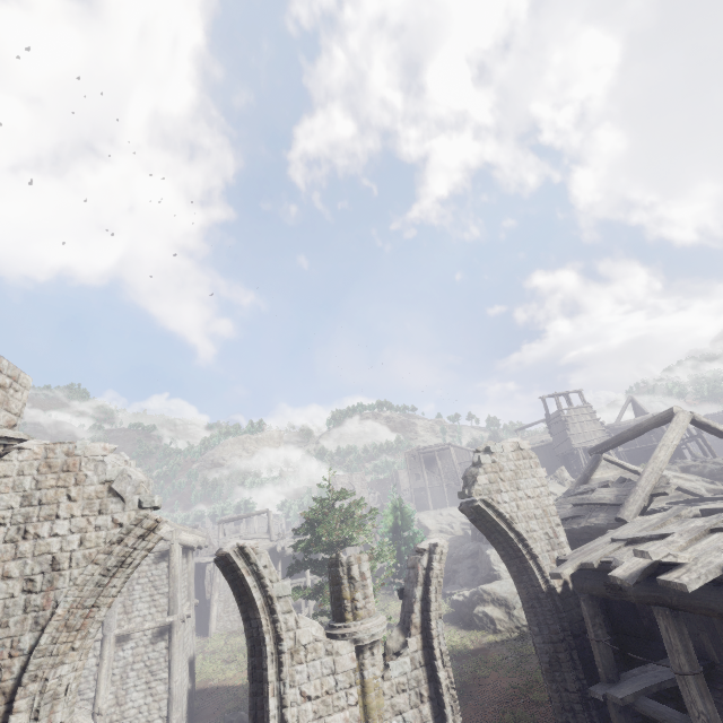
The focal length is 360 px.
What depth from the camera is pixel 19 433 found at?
300 inches

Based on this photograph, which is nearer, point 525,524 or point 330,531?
point 525,524

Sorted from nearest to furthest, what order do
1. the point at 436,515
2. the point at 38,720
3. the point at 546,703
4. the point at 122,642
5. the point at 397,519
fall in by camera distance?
the point at 38,720 < the point at 546,703 < the point at 122,642 < the point at 397,519 < the point at 436,515

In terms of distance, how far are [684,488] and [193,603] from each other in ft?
82.0

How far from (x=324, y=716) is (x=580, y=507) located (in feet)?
35.3

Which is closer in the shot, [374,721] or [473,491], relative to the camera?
[374,721]

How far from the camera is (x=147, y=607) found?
50.6ft

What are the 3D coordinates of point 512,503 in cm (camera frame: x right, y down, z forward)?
(460, 432, 1102)

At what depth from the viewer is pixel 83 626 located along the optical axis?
653cm

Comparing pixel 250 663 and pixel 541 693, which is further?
pixel 541 693

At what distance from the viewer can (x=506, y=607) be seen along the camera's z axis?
20047 mm

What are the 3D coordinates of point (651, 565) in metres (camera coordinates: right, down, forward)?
(5.48, 3.86, 6.84)

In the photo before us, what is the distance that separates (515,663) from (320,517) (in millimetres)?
10573

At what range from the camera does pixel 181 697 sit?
14.5 m

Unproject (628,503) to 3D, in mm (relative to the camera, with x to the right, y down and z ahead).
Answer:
(7945, 4216, 10750)

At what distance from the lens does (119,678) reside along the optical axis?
1422 cm

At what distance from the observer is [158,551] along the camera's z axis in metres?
16.4

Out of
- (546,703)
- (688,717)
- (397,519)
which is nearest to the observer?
(688,717)

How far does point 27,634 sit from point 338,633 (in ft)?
18.3

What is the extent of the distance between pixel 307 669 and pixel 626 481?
38.7 ft

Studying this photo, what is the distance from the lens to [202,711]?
17.0 meters

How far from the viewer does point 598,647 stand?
28.4ft

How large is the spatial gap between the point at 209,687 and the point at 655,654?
69.8 ft
